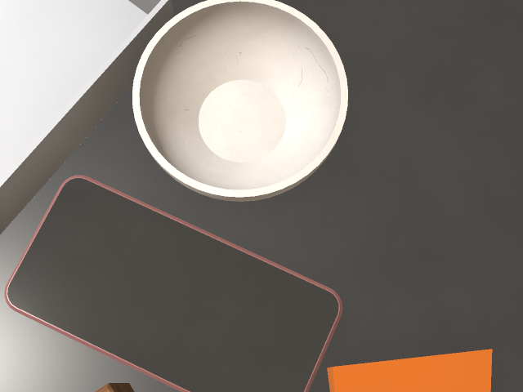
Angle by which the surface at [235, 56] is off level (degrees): 40 degrees
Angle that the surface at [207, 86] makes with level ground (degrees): 32 degrees
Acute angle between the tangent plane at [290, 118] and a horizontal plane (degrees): 32 degrees
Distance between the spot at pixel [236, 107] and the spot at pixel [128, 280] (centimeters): 10.4 cm
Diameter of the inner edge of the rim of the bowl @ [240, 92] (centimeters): 9.4 cm
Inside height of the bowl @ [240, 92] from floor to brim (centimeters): 3.8 cm
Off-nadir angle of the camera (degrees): 14 degrees
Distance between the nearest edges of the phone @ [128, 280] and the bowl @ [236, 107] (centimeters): 2.0 cm
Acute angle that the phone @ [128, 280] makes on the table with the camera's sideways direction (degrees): 25 degrees
